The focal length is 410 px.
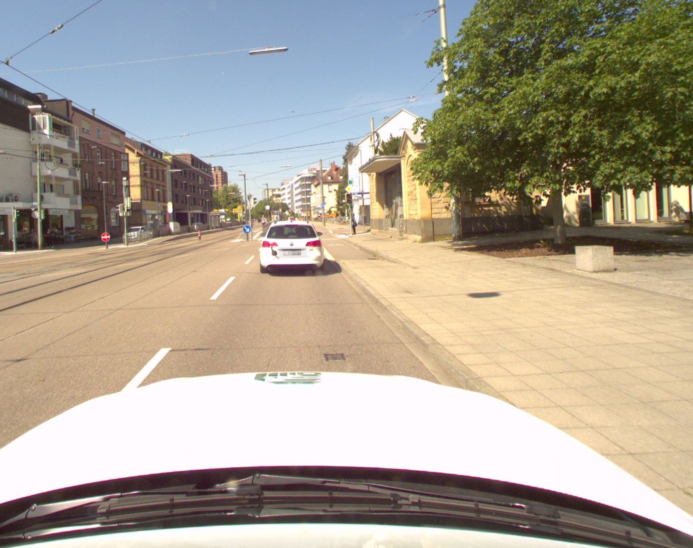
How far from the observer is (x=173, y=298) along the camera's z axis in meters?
7.87

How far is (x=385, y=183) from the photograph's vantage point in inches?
1115

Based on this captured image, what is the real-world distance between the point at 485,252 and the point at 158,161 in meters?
63.8

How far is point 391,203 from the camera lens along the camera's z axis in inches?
1047

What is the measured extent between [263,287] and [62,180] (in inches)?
1530

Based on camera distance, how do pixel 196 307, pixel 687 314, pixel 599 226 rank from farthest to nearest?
pixel 599 226, pixel 196 307, pixel 687 314

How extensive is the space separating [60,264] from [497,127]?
17.5m

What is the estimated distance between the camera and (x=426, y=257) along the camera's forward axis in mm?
13479

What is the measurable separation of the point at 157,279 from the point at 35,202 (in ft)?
89.1

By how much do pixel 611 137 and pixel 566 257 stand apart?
309 centimetres

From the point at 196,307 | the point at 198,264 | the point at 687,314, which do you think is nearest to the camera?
the point at 687,314

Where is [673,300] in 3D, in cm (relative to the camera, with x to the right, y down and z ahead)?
(453, 30, 671)

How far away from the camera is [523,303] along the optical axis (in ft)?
22.2

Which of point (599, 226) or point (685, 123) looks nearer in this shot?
point (685, 123)

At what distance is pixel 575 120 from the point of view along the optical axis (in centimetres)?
1192

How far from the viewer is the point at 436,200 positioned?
62.9 feet

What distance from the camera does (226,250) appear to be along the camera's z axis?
65.1 ft

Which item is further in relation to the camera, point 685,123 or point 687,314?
point 685,123

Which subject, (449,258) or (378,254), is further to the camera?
(378,254)

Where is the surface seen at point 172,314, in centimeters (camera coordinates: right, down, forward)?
(-286, 67, 648)

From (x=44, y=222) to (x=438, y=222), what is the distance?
1394 inches

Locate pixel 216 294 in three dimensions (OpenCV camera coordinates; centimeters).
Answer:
(-270, 42, 822)

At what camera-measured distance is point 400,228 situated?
23.2 m
